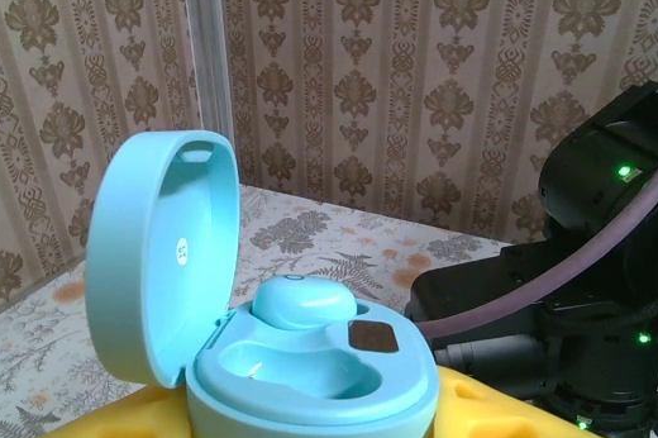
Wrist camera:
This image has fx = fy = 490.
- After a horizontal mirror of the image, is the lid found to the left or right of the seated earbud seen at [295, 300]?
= right
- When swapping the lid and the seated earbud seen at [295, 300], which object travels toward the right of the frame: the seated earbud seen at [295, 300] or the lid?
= the lid
